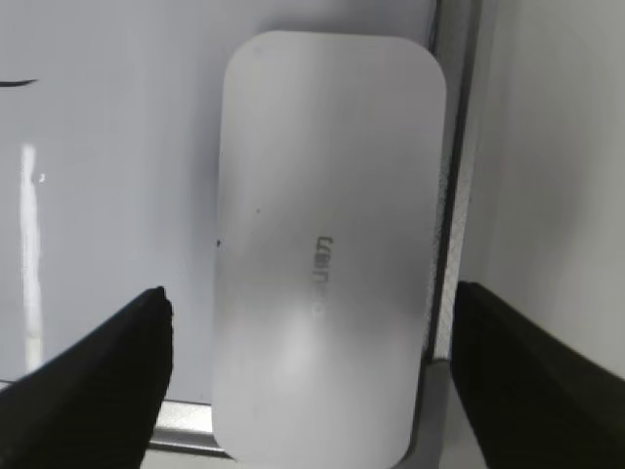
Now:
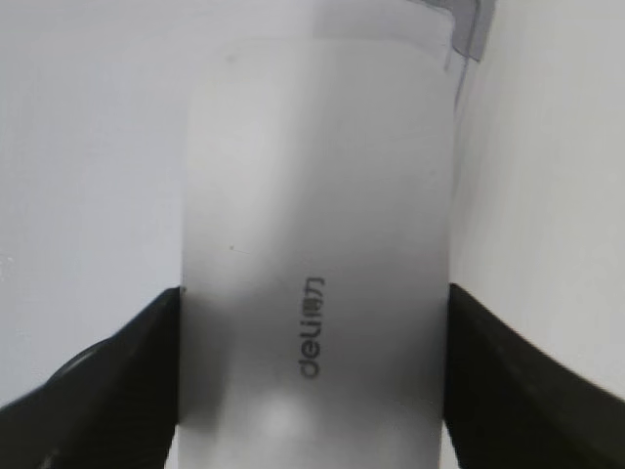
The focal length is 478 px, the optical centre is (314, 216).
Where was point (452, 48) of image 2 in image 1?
out of view
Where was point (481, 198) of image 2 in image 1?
out of view
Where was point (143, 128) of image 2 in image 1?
out of view
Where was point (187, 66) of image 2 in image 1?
out of view
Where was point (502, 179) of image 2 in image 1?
out of view
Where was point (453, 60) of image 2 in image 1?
out of view
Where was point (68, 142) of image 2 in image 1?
out of view
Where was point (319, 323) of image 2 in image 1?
moved
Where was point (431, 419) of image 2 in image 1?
moved
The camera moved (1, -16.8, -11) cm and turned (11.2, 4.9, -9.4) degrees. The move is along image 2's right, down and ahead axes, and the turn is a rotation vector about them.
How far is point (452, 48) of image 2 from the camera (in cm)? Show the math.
Match in image 1: out of view, so can't triangulate
Depth by eye ≈ 29.1 cm
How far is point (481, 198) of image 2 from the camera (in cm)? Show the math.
Match in image 1: out of view, so can't triangulate
Depth by eye ≈ 28.9 cm
